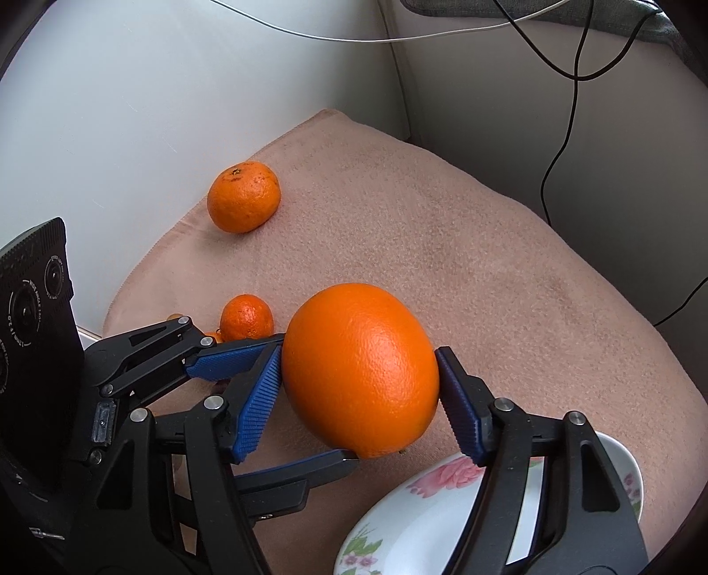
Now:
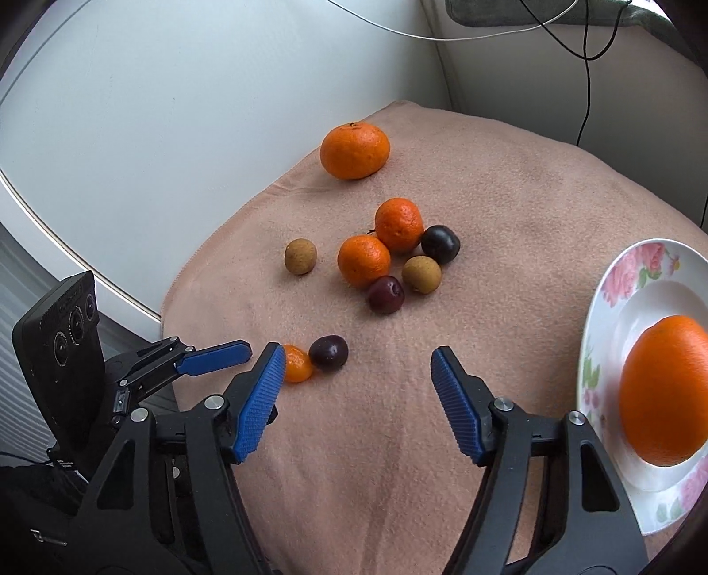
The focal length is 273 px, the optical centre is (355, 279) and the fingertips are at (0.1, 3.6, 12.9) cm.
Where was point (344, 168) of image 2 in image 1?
[227, 224]
